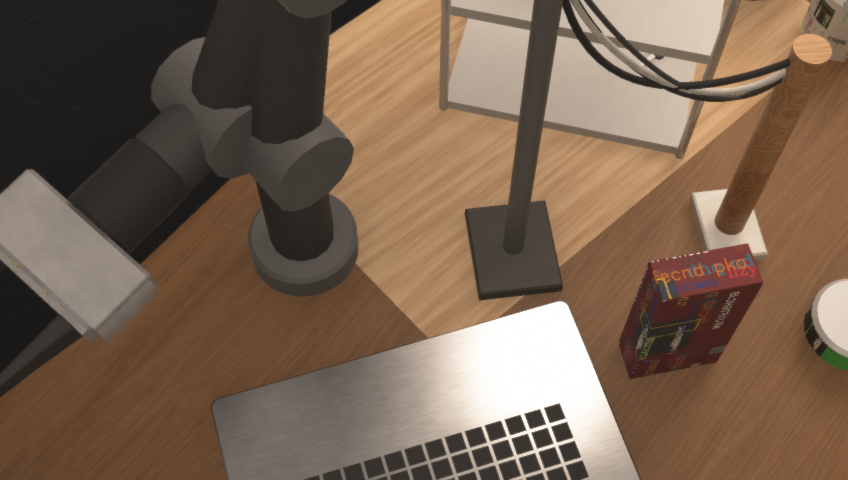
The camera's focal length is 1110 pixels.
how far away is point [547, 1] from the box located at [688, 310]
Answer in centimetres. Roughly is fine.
30
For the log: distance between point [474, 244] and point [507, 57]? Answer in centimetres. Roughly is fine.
24
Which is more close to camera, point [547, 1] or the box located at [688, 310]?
point [547, 1]
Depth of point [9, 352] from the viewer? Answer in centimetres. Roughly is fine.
156
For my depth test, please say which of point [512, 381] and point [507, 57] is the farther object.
point [507, 57]
